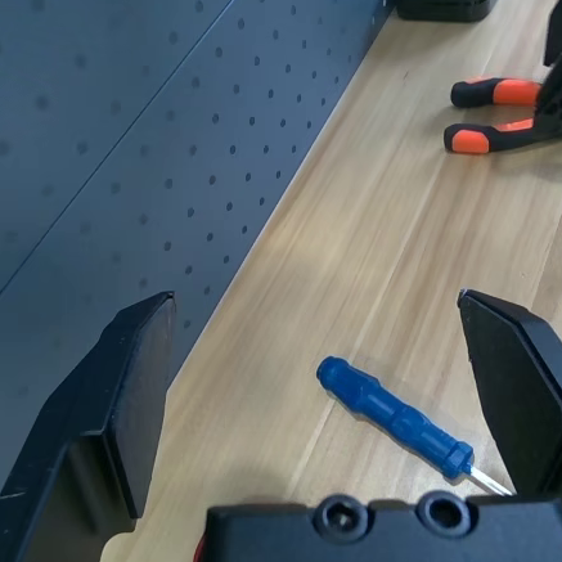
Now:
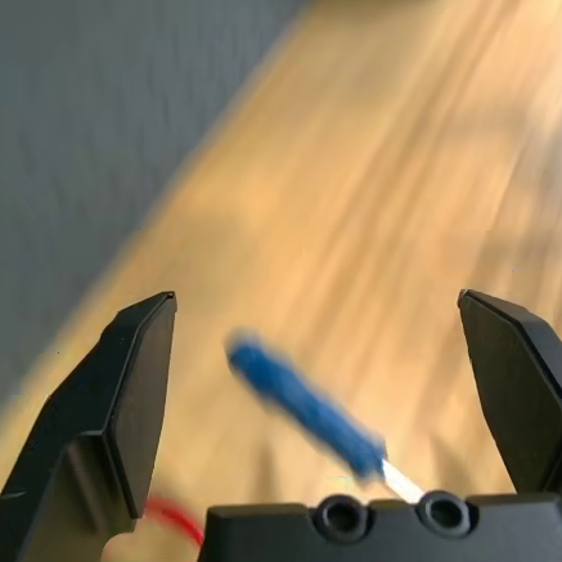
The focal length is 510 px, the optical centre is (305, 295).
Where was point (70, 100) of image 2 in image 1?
[170, 174]
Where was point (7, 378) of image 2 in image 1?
hidden
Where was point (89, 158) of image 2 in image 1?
[186, 219]
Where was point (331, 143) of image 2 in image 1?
[392, 180]
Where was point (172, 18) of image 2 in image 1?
[246, 93]
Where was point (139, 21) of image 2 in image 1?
[219, 100]
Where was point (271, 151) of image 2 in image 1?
[339, 194]
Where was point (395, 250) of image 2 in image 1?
[463, 272]
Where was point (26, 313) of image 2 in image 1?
hidden
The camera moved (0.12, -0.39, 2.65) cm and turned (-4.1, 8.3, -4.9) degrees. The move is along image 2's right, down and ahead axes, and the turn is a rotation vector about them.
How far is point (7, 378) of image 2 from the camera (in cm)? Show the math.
In image 1: hidden, so can't triangulate
Depth ≈ 23.3 cm
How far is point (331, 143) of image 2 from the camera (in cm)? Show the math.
In image 1: (392, 180)
Lens distortion: small
With the camera's turn undone = (392, 180) rotated by (4.1, -8.3, 4.9) degrees = (329, 148)
Disparity in y = 148 - 143 = 5 px, too small to triangulate
Depth ≈ 30.9 cm
